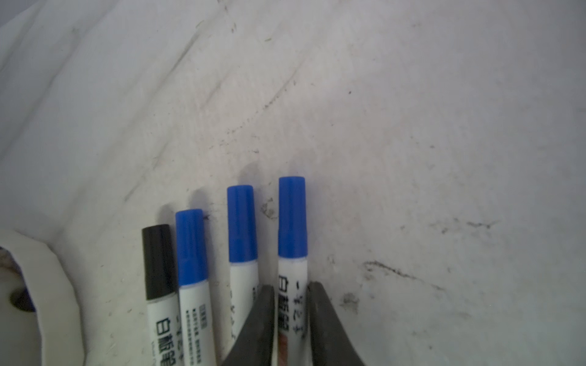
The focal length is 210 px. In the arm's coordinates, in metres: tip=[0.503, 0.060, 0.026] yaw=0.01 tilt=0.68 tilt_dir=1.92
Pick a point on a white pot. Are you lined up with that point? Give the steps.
White pot: at (48, 285)
Spot straight below the gripper: (286, 294)
Gap right in the image: about -0.138 m
Gap up in the image: about -0.004 m
Image right, in the arm's axes = (cos(yaw), sin(yaw)) = (cos(0.01), sin(0.01)) = (1.000, 0.010)
Image up, in the arm's axes = (-sin(yaw), cos(yaw)) = (-0.010, 1.000)
Move = gap right * image right + gap up * image up = -0.138 * (1.000, 0.010) + (-0.004) * (-0.010, 1.000) = (-0.138, -0.005) m
New position = tip + move = (0.503, 0.060) + (-0.138, -0.005) = (0.365, 0.055) m
Length of the move = sqrt((-0.138)^2 + (-0.005)^2) = 0.138 m
Lined up (within 0.02 m)? 0.138 >= 0.02, so no
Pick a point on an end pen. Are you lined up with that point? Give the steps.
End pen: at (292, 269)
Spot straight below the gripper: (286, 294)
Gap right in the image: about 0.004 m
Gap up in the image: about 0.012 m
Image right, in the arm's axes = (cos(yaw), sin(yaw)) = (cos(0.01), sin(0.01)) = (1.000, 0.010)
Image up, in the arm's axes = (-sin(yaw), cos(yaw)) = (-0.010, 1.000)
Move = gap right * image right + gap up * image up = 0.004 * (1.000, 0.010) + 0.012 * (-0.010, 1.000) = (0.004, 0.012) m
New position = tip + move = (0.503, 0.060) + (0.004, 0.012) = (0.507, 0.072) m
Length of the move = sqrt(0.004^2 + 0.012^2) = 0.013 m
Lined up (within 0.02 m)? 0.013 < 0.02, so yes
